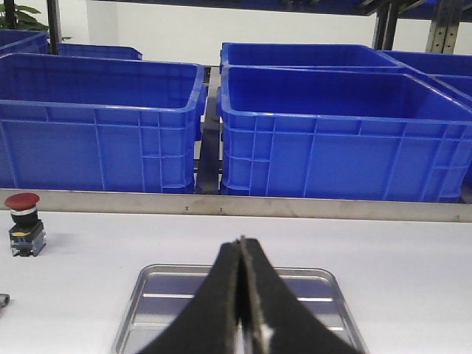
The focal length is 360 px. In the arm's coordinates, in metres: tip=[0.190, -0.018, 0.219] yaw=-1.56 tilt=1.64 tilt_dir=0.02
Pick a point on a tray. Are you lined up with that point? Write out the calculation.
Tray: at (310, 288)
Where the gripper would land, going straight down: below the image
Gap right in the image ≈ 0.096 m
Gap up in the image ≈ 0.277 m
Image right, in the arm's axes = (cos(yaw), sin(yaw)) = (cos(-1.56), sin(-1.56)) = (0.011, -1.000)
Image up, in the arm's axes = (-sin(yaw), cos(yaw)) = (1.000, 0.011)
Move = gap right * image right + gap up * image up = 0.096 * (0.011, -1.000) + 0.277 * (1.000, 0.011) = (0.278, -0.093) m
Target = tip + move = (0.190, -0.018) + (0.278, -0.093) = (0.468, -0.111) m
Distance to move = sqrt(0.278^2 + (-0.093)^2) = 0.293 m
Lined up (within 0.02 m)? 0.293 >= 0.02, so no
